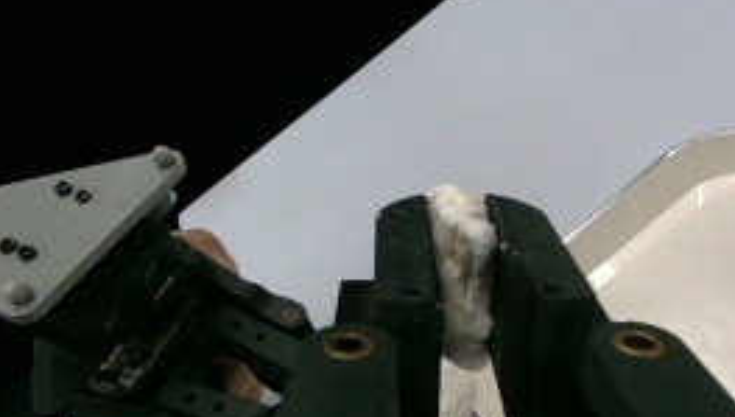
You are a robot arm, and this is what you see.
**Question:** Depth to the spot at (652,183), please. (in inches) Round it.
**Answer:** 9 inches

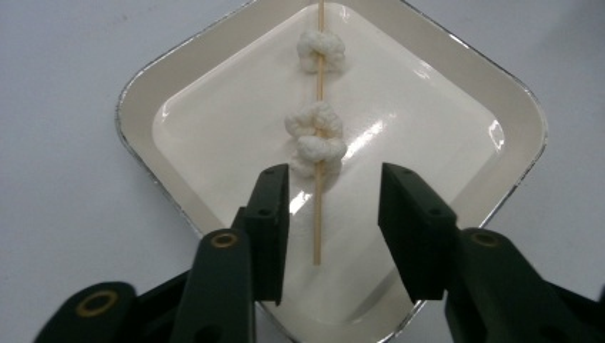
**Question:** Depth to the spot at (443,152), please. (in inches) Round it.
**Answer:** 6 inches

